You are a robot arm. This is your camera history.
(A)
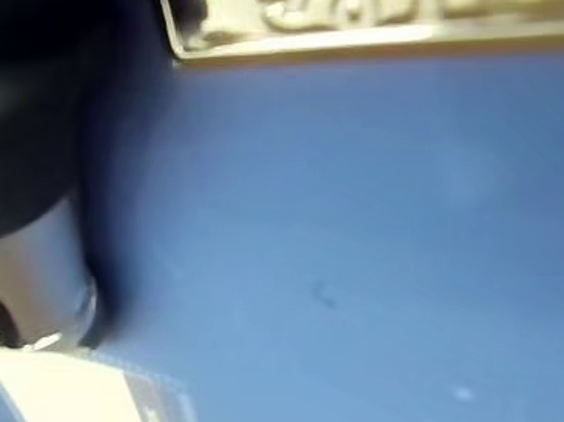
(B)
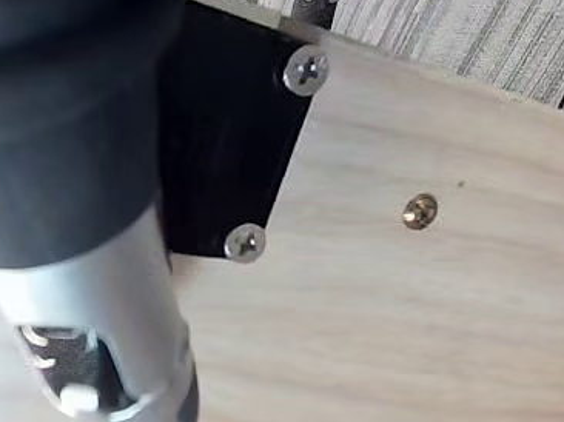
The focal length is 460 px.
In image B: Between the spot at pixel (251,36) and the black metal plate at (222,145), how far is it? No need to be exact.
2 centimeters
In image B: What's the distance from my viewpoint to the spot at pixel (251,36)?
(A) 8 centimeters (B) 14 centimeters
A
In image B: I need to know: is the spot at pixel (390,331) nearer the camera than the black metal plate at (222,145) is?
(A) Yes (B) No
B
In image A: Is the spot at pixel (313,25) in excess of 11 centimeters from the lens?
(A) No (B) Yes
A
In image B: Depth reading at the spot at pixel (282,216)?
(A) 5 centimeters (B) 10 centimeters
B
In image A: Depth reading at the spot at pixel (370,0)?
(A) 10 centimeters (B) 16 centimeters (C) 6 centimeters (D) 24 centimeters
C
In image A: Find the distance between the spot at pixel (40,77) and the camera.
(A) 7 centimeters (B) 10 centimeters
A
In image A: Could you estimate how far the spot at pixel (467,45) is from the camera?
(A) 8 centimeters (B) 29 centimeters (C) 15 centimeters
A
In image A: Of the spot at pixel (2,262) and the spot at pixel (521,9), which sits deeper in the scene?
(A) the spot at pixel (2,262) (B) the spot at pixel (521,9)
A
